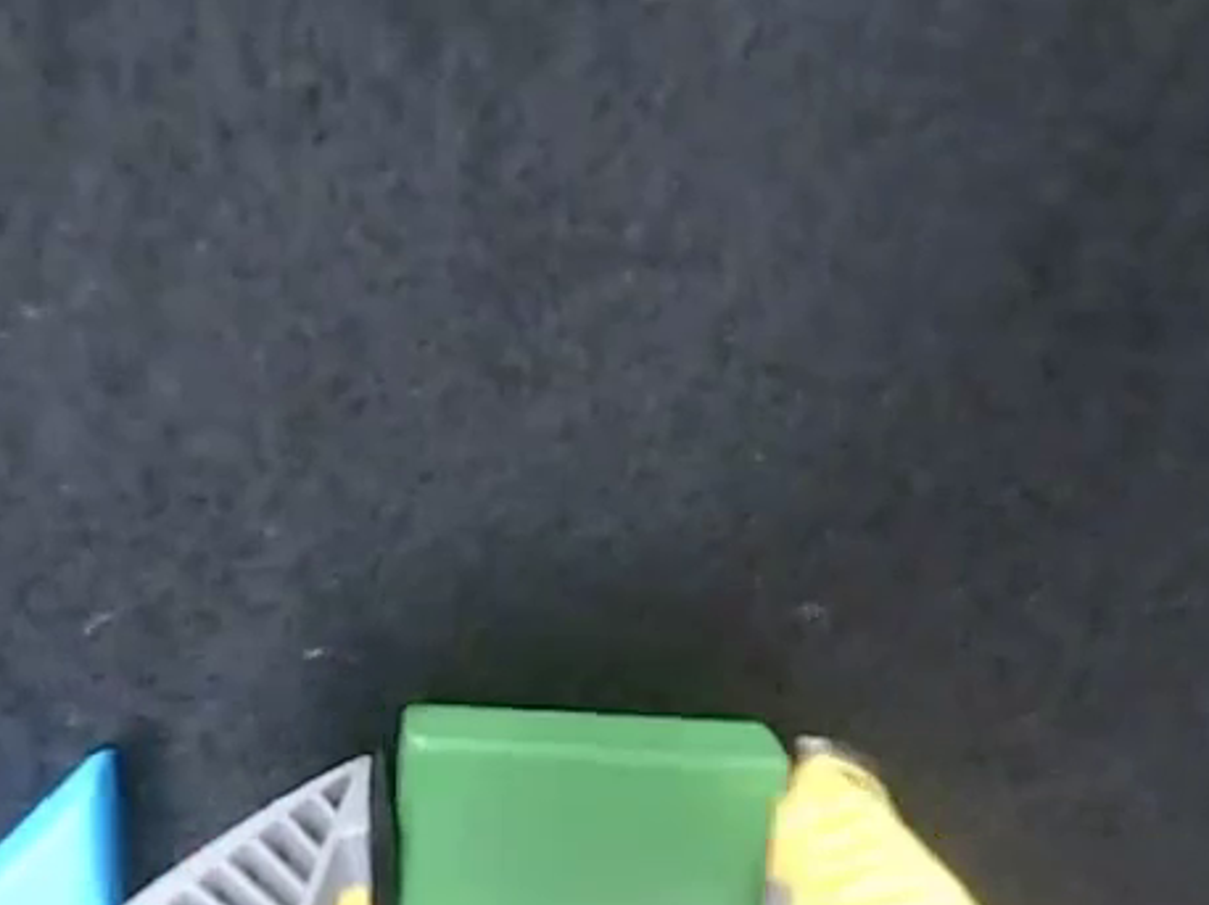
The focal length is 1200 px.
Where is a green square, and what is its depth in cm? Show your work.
Pixel: (579, 850)
Edge pixels: (402, 881), (758, 899)
Span in the image = sqrt((758 - 402)^2 + (899 - 881)^2) = 356 px
True span ≈ 3.1 cm
Distance = focal length * true span / span in the image = 1200 * 3.1 / 356 = 10.4 cm
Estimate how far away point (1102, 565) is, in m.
0.107
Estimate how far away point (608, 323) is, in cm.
9.7
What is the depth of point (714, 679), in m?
0.110
